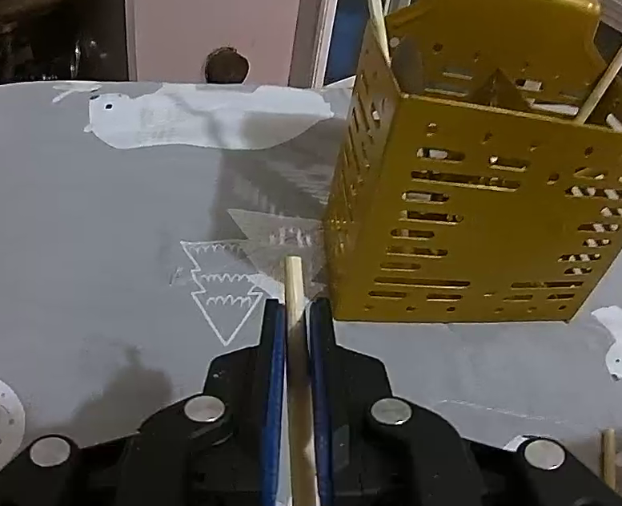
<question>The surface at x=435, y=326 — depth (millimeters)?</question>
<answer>roughly 257 mm</answer>
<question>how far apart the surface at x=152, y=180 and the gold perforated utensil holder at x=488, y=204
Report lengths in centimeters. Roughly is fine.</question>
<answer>roughly 20 cm</answer>
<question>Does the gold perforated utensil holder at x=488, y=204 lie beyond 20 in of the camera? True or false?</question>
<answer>false</answer>
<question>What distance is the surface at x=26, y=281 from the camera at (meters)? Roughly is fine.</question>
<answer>roughly 0.23 m</answer>
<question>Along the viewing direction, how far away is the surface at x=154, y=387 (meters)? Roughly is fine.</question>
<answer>roughly 0.21 m</answer>
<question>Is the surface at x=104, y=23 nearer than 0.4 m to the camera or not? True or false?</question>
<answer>false</answer>
